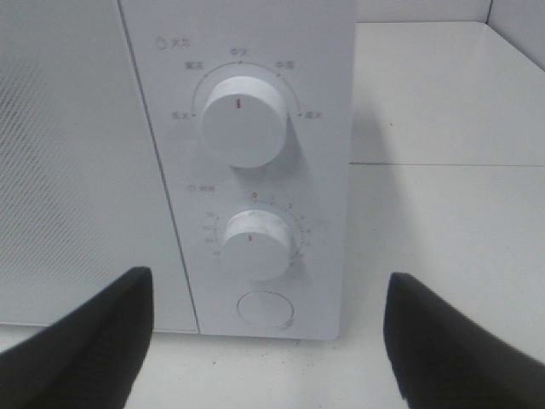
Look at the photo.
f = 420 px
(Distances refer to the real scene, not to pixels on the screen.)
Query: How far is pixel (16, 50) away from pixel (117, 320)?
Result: Straight line: 5.4 in.
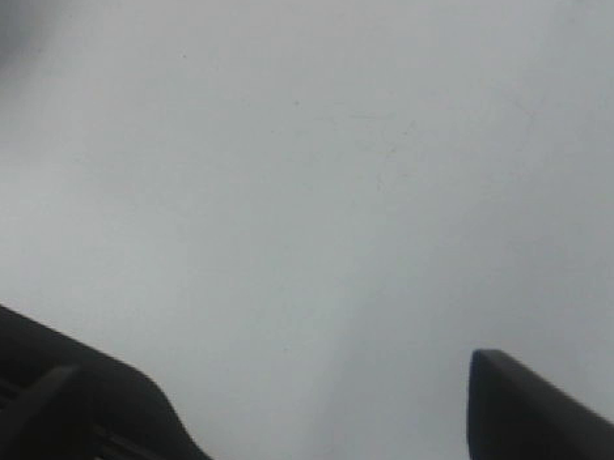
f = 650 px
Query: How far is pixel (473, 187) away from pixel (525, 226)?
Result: Straight line: 1.3 in.
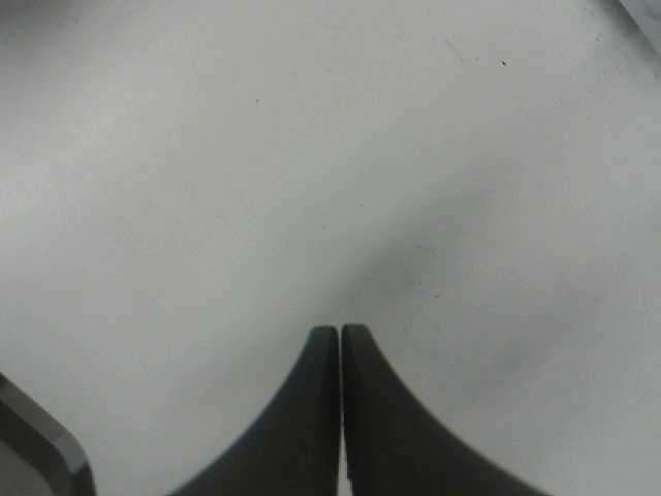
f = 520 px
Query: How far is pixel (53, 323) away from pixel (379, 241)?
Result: Straight line: 5.7 in.
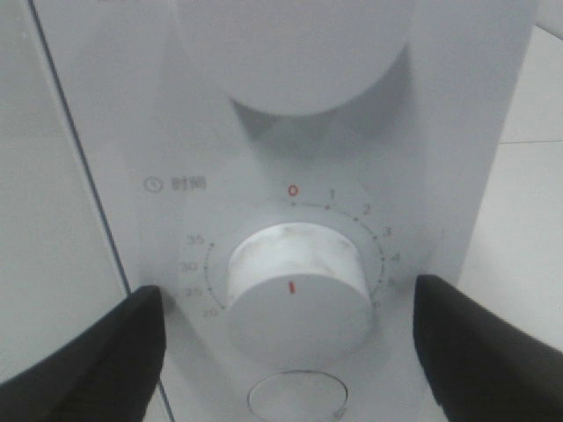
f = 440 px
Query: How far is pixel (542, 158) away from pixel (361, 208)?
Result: Straight line: 13.0 in.
